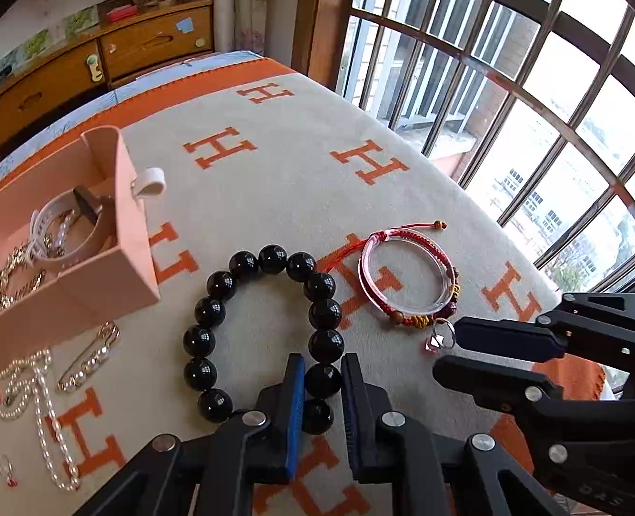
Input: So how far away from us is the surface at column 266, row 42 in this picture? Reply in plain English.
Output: Seen from the camera, the surface at column 266, row 42 lies at a depth of 73.9 centimeters.
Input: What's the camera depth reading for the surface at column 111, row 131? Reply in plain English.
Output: Seen from the camera, the surface at column 111, row 131 lies at a depth of 15.1 centimeters.
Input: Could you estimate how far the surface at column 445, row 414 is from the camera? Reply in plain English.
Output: From where the picture was taken, the surface at column 445, row 414 is about 12.3 centimeters away.
